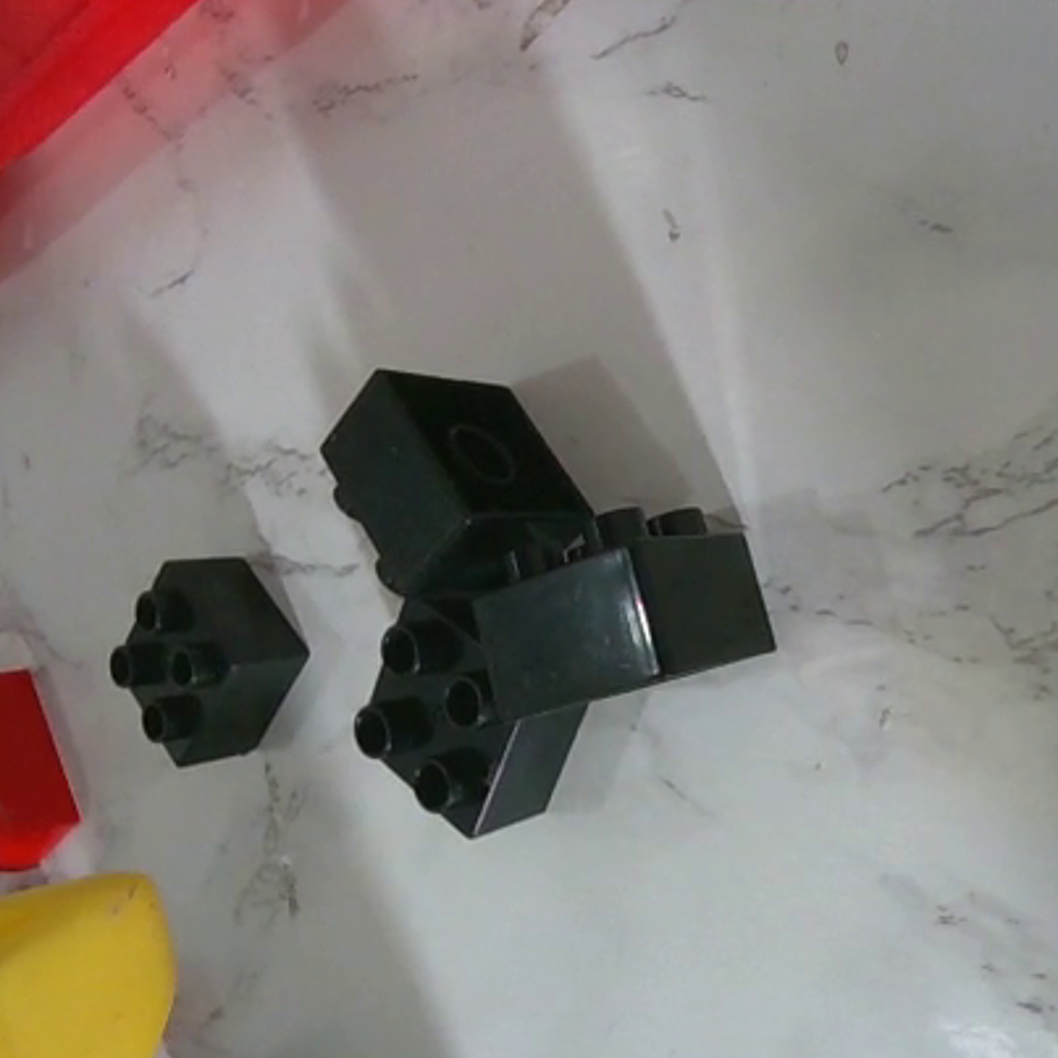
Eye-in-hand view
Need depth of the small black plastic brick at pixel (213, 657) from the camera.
Depth: 20.9cm.
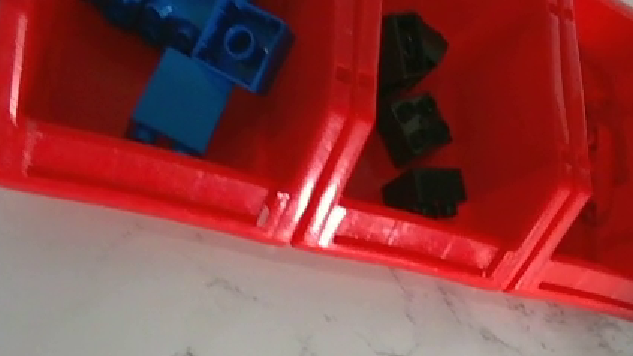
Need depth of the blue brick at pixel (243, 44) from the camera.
Depth: 25.4cm.
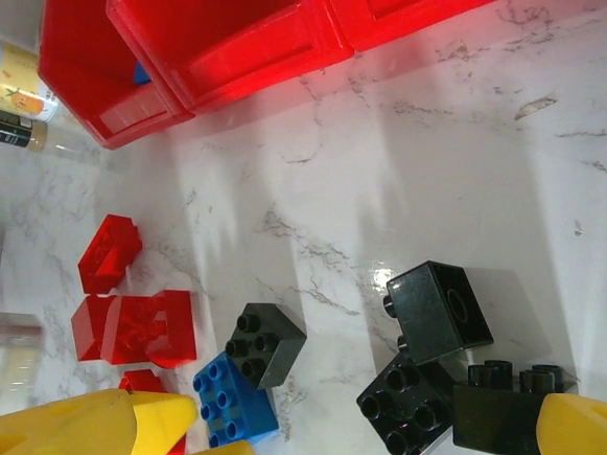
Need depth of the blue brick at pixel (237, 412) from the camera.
Depth: 21.0cm.
